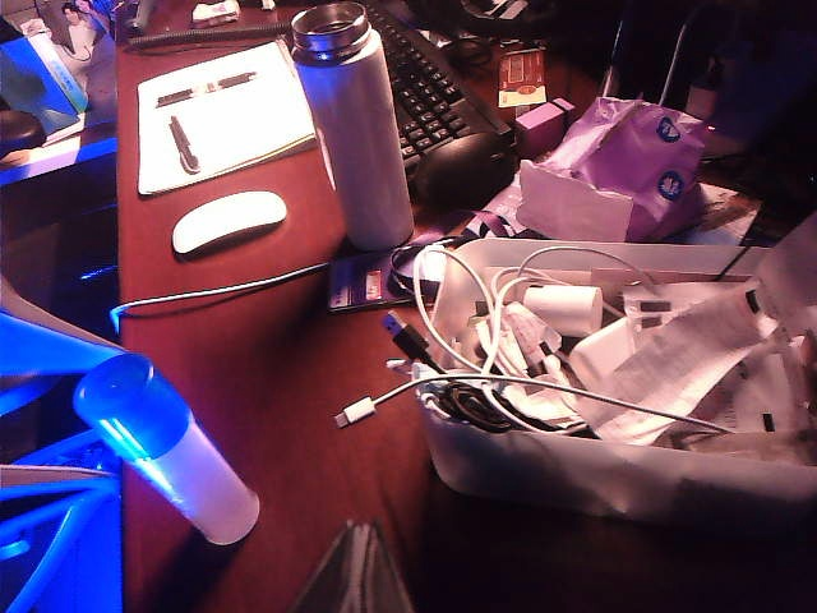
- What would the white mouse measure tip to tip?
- 0.117 meters
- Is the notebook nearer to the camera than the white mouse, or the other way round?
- the white mouse
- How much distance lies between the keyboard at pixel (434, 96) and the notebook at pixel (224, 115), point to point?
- 0.282 meters
